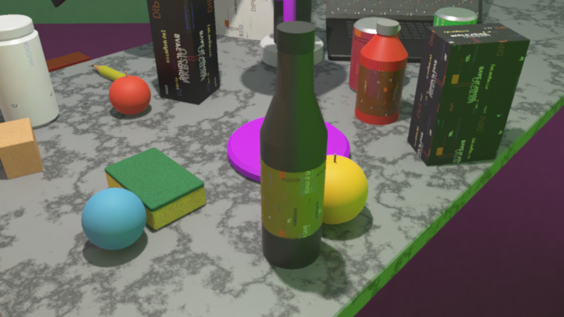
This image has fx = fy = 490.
Prompt: how far is the point at (388, 76) from the point at (102, 237) in real life
Response: about 16.9in

Prompt: For the bottle seen at (381, 76) and the box seen at (465, 92), which is farther from the camera?
Response: the bottle

Prompt: I'm wondering how far the bottle seen at (381, 76) is from the box seen at (465, 92).
Response: about 5.3in

